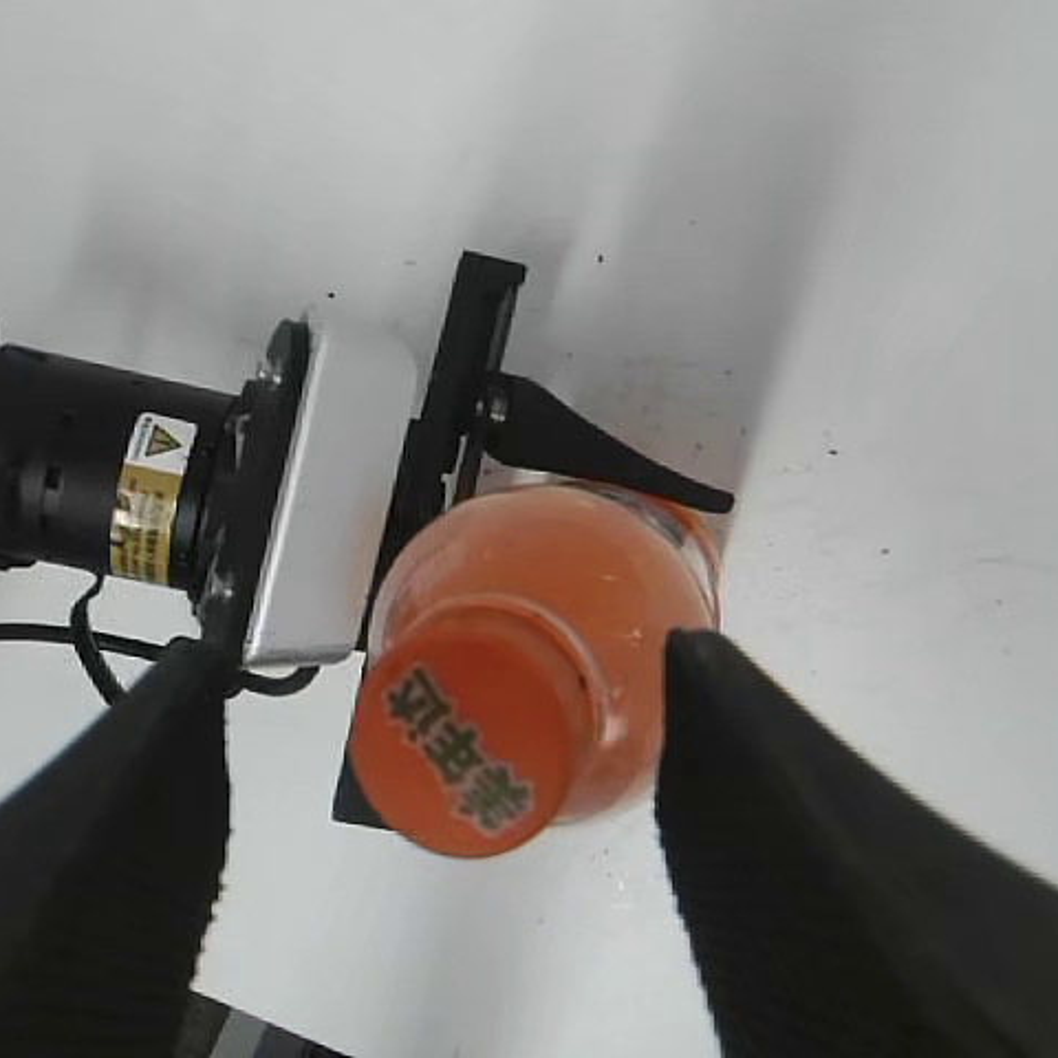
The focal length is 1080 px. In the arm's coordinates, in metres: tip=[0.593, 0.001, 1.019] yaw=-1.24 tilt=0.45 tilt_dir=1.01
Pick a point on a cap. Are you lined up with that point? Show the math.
Cap: at (479, 748)
Going straight down, the gripper lands at: (468, 694)
Error right in the image ≈ 0.001 m
Error up in the image ≈ -0.007 m
Image right, in the arm's axes = (cos(yaw), sin(yaw)) = (cos(-1.24), sin(-1.24)) = (0.325, -0.946)
Image up, in the arm's axes = (-sin(yaw), cos(yaw)) = (0.946, 0.325)
Move = error right * image right + error up * image up = 0.001 * (0.325, -0.946) + (-0.007) * (0.946, 0.325) = (-0.006, -0.003) m
New position = tip + move = (0.593, 0.001) + (-0.006, -0.003) = (0.587, -0.002) m
Length of the move = sqrt((-0.006)^2 + (-0.003)^2) = 0.007 m
Lined up (within 0.02 m)? 0.007 < 0.02, so yes
